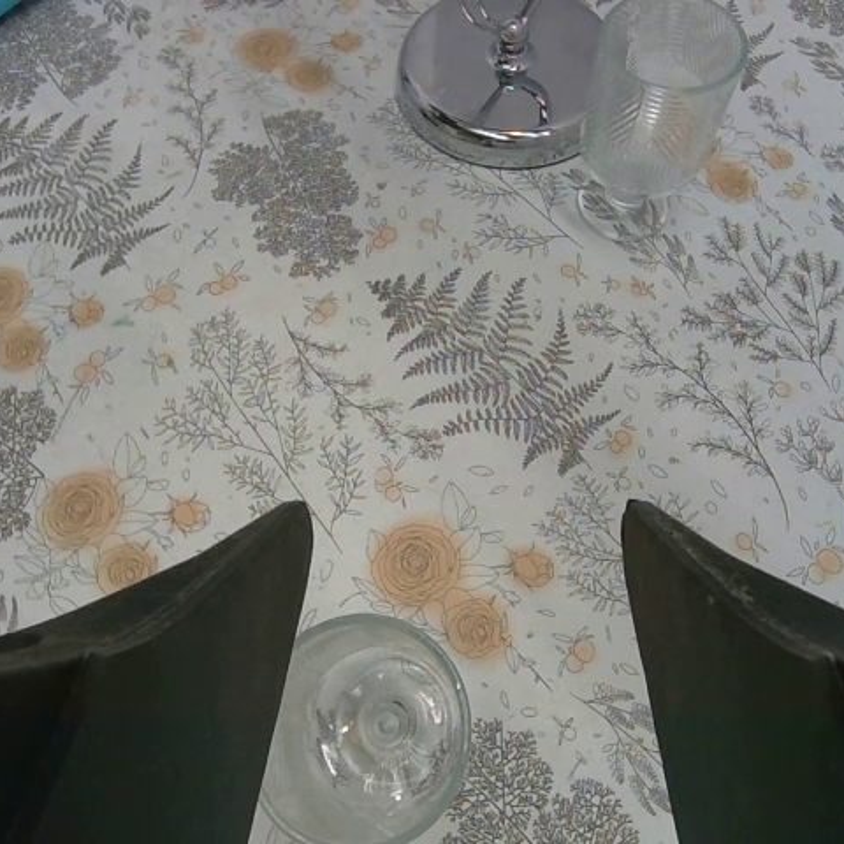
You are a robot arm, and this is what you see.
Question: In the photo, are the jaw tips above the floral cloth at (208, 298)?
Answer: No.

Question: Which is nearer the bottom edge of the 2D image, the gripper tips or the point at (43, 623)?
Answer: The point at (43, 623).

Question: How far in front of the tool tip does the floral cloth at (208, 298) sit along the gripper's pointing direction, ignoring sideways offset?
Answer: 8.9 in.

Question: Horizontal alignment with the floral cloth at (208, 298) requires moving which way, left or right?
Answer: Left.

